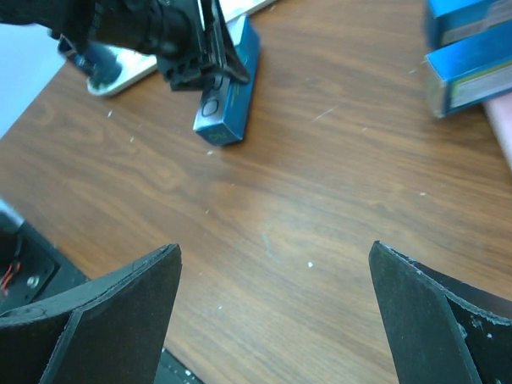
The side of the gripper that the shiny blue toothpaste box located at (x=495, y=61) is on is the right.
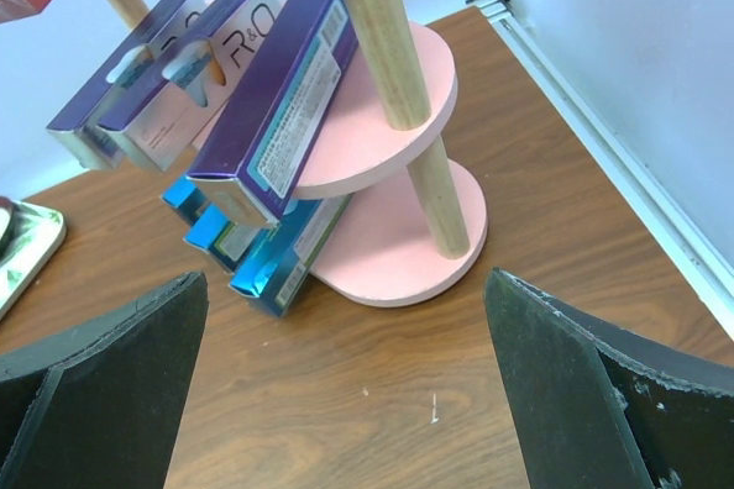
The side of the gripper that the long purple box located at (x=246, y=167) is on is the left.
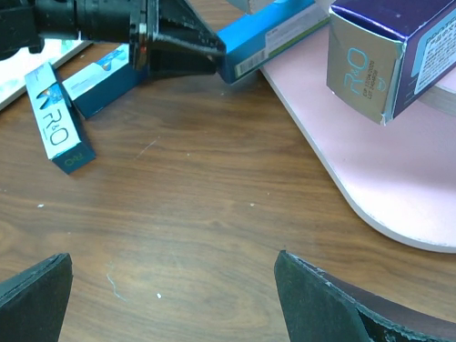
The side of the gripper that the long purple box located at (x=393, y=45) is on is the right.
